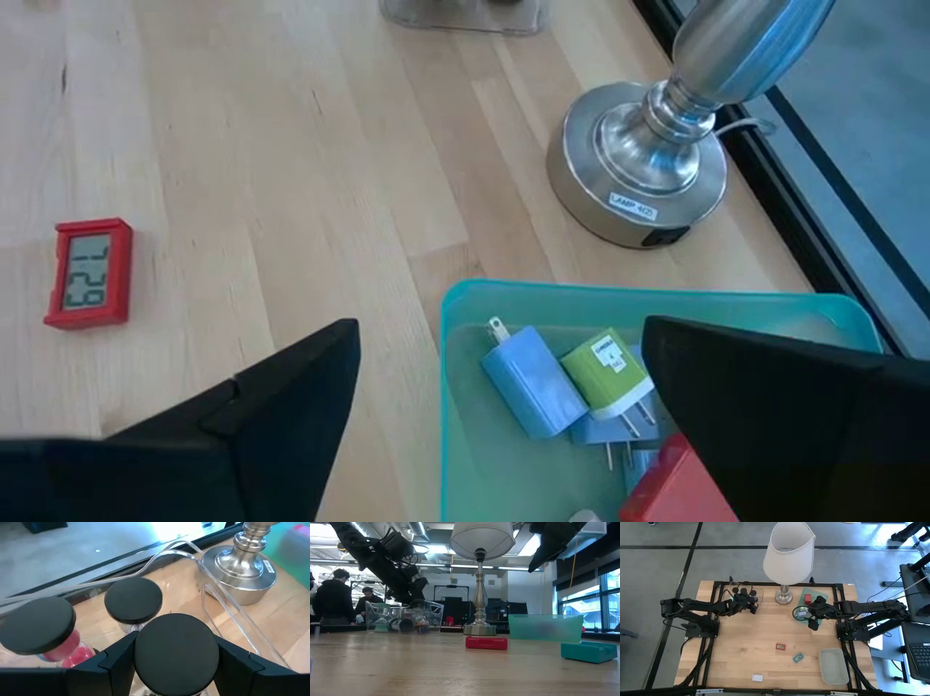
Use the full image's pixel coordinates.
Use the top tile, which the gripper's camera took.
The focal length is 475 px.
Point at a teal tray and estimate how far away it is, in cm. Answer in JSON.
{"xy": [482, 311], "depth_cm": 29.0}
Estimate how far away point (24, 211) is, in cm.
29.3
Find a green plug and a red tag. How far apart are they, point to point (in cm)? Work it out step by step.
Green plug: pixel (611, 370), depth ≈ 24.6 cm
Red tag: pixel (90, 271), depth ≈ 27.4 cm
Offset in the image plane ≈ 29.9 cm
Depth offset = 27.4 - 24.6 = 2.8 cm
Total distance = √(offset in the image plane² + depth offset²) = √(29.9² + 2.8²) = 30.0 cm
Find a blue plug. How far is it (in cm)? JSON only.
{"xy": [526, 381], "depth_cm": 25.4}
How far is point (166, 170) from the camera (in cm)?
31.8
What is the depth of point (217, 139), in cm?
33.2
